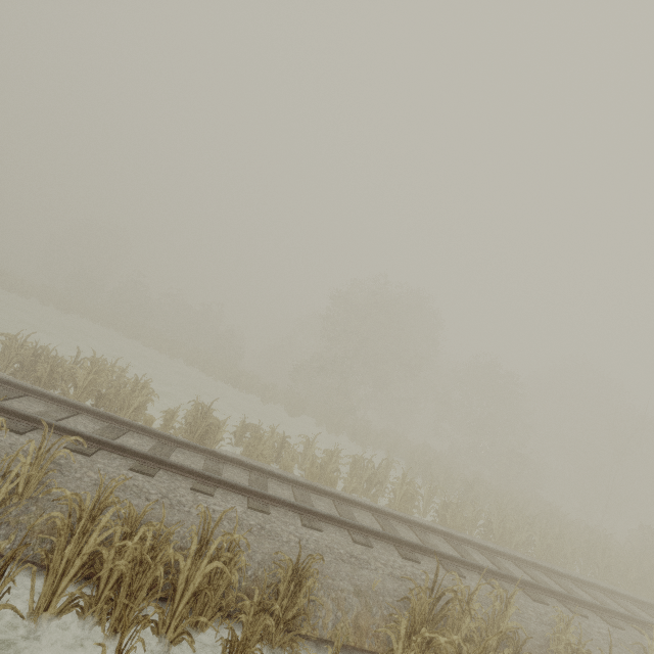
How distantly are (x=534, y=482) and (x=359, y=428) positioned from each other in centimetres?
1792

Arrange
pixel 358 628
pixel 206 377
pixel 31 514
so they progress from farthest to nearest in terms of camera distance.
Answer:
pixel 206 377, pixel 358 628, pixel 31 514

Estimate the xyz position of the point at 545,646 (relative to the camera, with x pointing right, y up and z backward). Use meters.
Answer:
(4.36, -6.38, -6.53)

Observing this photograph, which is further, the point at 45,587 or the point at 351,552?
the point at 351,552

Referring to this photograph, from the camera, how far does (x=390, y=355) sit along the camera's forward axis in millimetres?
32969

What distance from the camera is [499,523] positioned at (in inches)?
502

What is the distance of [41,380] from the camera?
32.6 ft

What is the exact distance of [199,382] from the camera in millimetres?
26562

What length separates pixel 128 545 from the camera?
396 centimetres

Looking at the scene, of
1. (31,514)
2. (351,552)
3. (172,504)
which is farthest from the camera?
(351,552)

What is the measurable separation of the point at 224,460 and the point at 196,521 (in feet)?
9.00

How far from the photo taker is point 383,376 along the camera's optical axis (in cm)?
2930

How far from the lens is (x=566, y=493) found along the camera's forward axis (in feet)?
111

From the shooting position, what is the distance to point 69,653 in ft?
12.9

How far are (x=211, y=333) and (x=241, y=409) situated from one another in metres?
26.9

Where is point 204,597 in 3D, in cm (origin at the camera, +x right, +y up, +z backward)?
(-166, -368, -446)

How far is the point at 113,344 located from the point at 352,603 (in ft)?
98.9

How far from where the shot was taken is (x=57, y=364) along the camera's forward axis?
10695mm

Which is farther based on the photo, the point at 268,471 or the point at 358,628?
the point at 268,471

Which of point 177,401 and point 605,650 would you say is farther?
point 177,401
